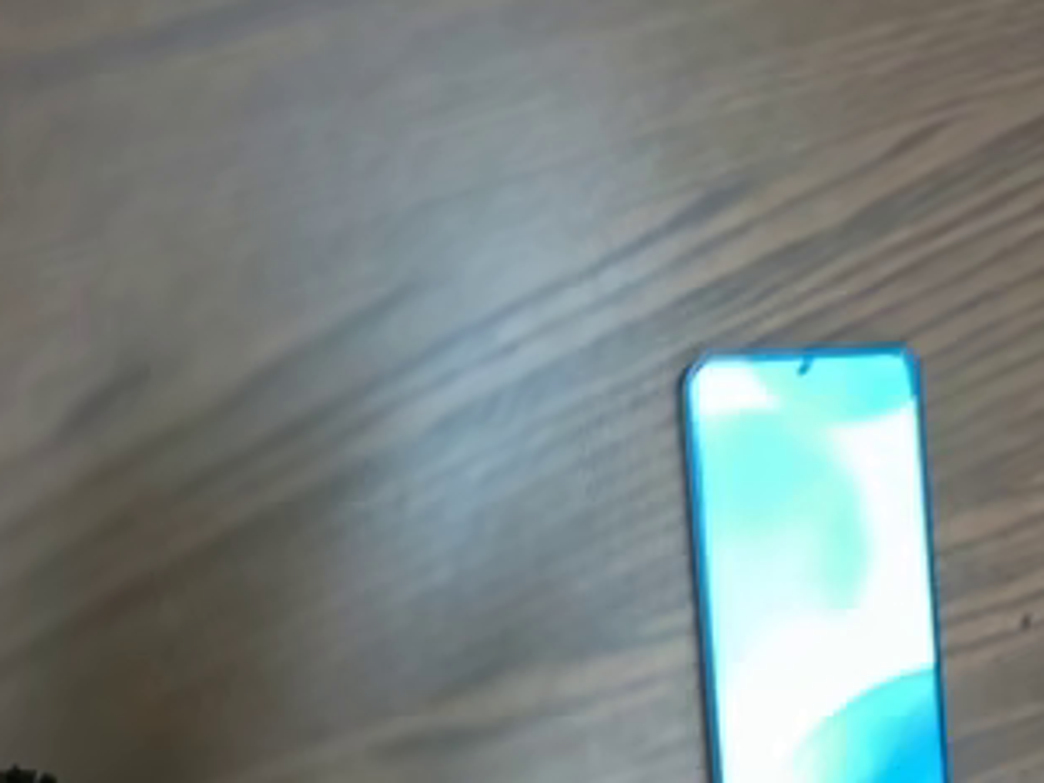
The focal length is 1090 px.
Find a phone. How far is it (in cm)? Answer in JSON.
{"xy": [814, 510], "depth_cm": 33.3}
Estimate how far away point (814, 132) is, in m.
0.34
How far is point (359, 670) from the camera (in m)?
0.31
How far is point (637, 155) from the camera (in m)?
0.33
